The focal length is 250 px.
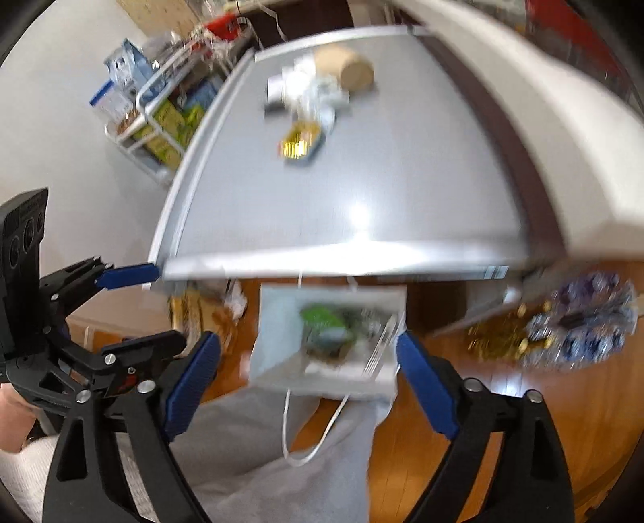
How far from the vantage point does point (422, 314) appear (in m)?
0.794

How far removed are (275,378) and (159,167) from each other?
0.742 meters

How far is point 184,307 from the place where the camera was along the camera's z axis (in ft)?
2.435

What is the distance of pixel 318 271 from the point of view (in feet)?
0.618

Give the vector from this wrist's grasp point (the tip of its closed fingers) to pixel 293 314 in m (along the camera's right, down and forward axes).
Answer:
(-0.038, 0.058, 0.411)

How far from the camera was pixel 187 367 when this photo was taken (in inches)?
3.15

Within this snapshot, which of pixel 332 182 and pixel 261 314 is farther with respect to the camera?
pixel 261 314

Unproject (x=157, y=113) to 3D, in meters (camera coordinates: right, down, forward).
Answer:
(-0.413, -0.427, 0.473)

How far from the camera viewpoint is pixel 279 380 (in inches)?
15.71

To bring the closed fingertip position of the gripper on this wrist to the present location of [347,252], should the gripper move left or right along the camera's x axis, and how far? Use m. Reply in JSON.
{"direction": "right", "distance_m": 0.027}

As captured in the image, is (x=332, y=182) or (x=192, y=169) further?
(x=192, y=169)

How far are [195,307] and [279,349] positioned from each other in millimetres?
466

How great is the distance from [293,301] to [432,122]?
427 millimetres

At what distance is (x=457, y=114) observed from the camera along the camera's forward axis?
20.2 cm

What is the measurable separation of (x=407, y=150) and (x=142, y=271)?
10.49 inches

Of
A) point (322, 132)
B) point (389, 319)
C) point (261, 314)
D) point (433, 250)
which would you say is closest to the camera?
point (433, 250)

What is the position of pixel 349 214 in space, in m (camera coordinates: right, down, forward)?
(0.033, -0.048, 0.202)

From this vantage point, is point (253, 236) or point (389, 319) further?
point (389, 319)

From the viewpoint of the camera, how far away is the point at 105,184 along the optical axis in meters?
0.509

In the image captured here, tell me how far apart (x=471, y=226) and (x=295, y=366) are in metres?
0.477

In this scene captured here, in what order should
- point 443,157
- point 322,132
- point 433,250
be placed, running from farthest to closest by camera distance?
point 322,132, point 443,157, point 433,250

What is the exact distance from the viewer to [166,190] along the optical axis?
73.9 centimetres

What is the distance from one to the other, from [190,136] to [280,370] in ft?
2.310

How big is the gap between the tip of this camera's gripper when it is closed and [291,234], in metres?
0.109

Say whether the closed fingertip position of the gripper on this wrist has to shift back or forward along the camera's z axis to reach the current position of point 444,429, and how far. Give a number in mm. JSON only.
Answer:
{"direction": "back", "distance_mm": 69}

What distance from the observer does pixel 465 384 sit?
6.7 cm

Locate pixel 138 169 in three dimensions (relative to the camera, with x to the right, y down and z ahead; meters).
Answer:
(-0.556, -0.330, 0.610)
